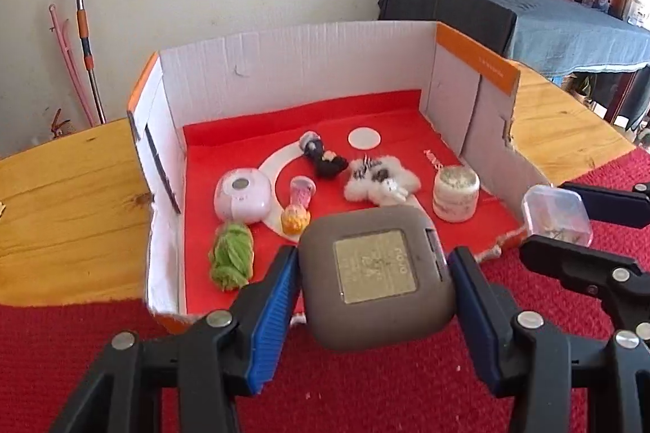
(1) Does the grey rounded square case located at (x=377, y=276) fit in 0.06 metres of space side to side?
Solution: yes
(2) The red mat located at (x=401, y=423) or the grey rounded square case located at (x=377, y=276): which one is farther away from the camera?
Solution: the red mat
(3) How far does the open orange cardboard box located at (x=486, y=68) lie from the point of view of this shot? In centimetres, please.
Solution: 27.3 centimetres
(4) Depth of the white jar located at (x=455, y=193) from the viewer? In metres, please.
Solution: 0.249 metres
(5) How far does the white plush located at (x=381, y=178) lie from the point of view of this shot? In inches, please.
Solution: 11.2 inches
